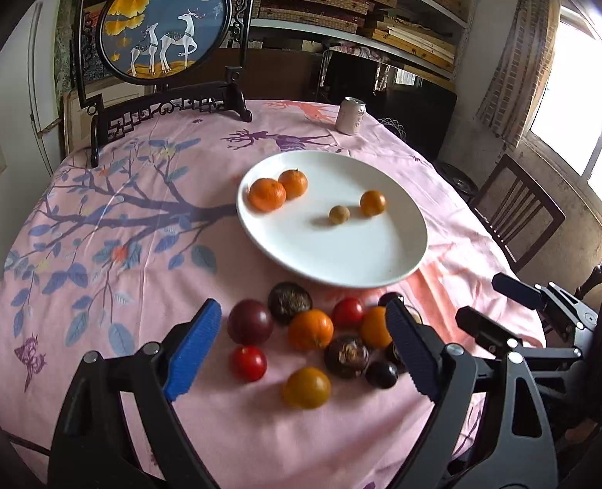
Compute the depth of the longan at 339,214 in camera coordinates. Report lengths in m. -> 0.302 metres
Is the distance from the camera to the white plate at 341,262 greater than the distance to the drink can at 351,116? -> No
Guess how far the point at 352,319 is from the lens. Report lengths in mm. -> 210 millimetres
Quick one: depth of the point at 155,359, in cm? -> 6.5 centimetres
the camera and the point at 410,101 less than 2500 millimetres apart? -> Yes
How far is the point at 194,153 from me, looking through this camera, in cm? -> 37.0 centimetres
